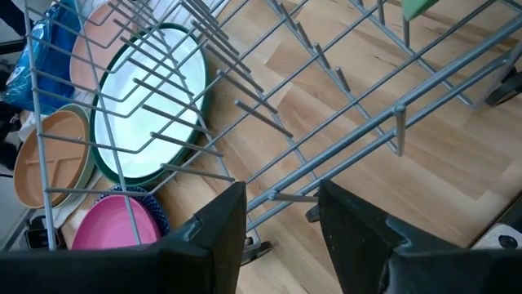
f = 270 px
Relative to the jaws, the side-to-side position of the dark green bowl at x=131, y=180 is 7.7 inches left.
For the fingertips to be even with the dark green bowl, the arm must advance 9.5 inches.
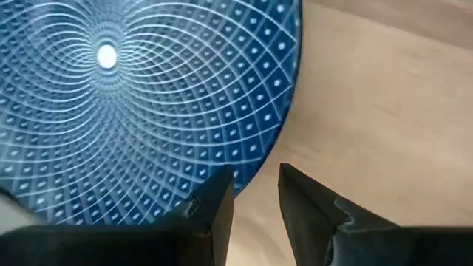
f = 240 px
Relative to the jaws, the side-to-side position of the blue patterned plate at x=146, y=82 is 2.4 inches left.
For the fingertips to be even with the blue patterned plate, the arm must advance 1.7 inches.
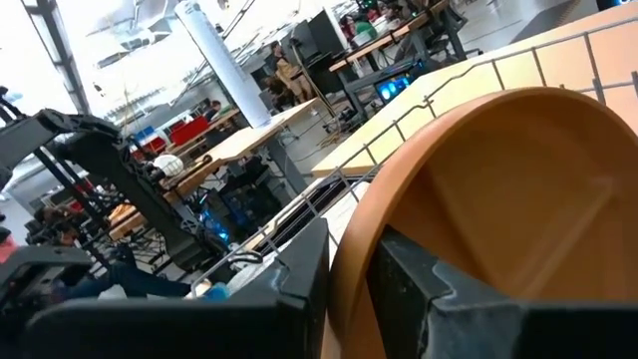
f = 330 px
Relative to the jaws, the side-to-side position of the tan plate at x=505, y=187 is 2.8 inches right.
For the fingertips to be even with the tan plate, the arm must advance 1.4 inches.
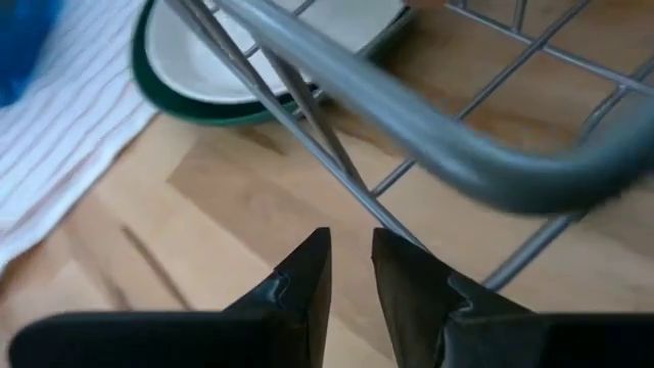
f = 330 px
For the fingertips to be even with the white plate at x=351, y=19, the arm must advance 6.8 inches.
